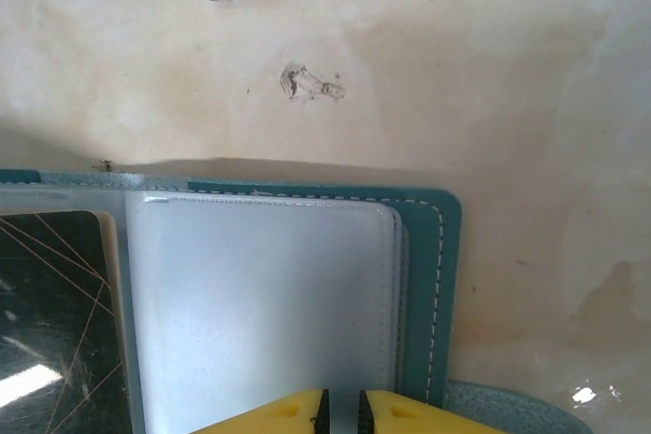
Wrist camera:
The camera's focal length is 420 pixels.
Input: What is the fingertip distance to the black card seen at x=48, y=344?
Output: About 70 millimeters from the black card seen at x=48, y=344.
